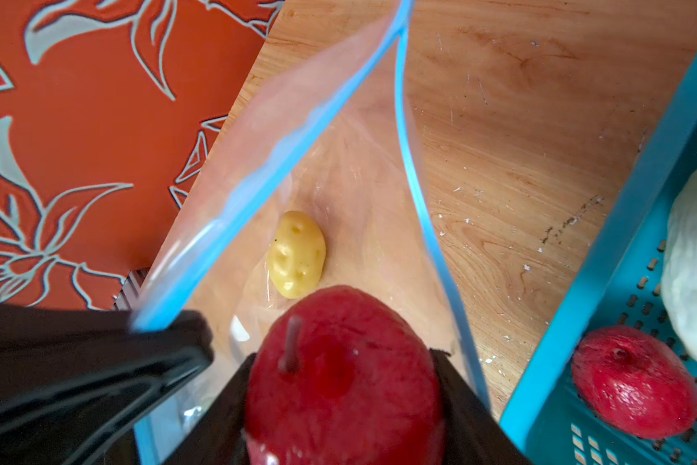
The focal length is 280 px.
How far does the yellow potato at x=297, y=253 sit to either side of the jaws?
Options: left: 2 inches | right: 2 inches
left: 2 inches
up or down in the cam view to aim at the red fruit at x=335, y=354
Options: up | down
up
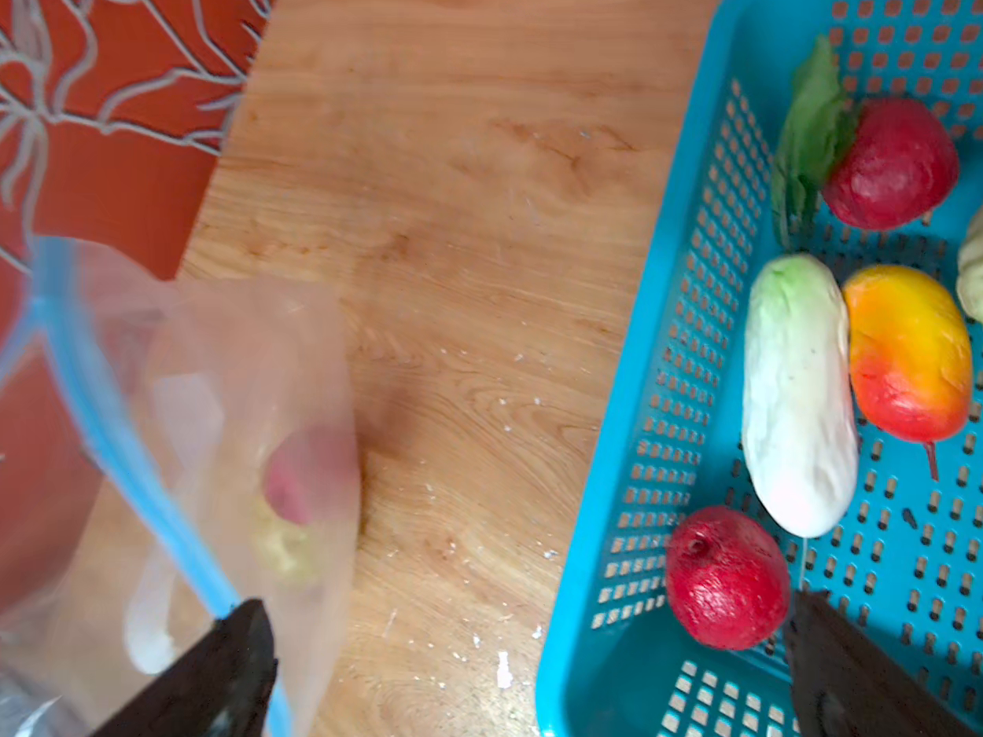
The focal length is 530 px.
How far does the green leaf at x=807, y=135 sit to either side of the jaws?
Options: left: 5 inches | right: 5 inches
right: 5 inches
up or down in the cam view to aim at the green leaf at x=807, y=135
Options: down | up
up
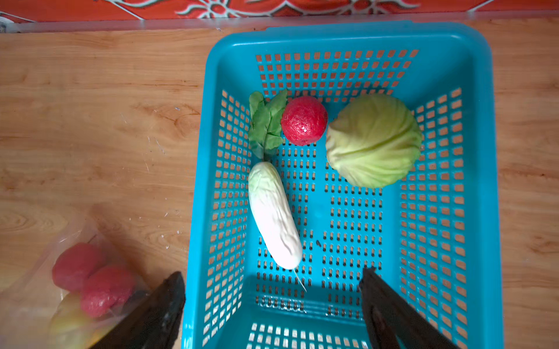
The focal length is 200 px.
How far does the green cabbage at x=373, y=140 sit to either side of the jaws?
Options: left: 4 inches | right: 4 inches
right: 4 inches
up or down in the cam view to aim at the red berry at x=303, y=121
Options: up | down
up
